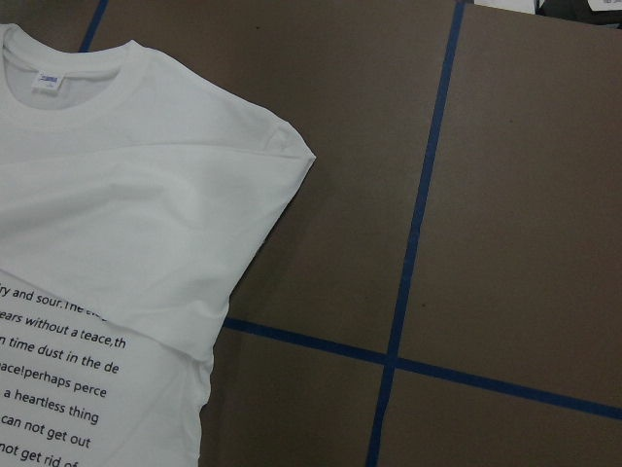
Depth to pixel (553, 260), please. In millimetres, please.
430mm
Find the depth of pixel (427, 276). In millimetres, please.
430mm
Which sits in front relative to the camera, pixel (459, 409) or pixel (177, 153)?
pixel (459, 409)
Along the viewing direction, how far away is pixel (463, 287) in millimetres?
427mm
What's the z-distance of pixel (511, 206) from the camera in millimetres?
445mm
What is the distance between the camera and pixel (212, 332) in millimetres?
406mm
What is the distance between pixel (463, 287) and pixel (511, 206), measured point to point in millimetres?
97mm
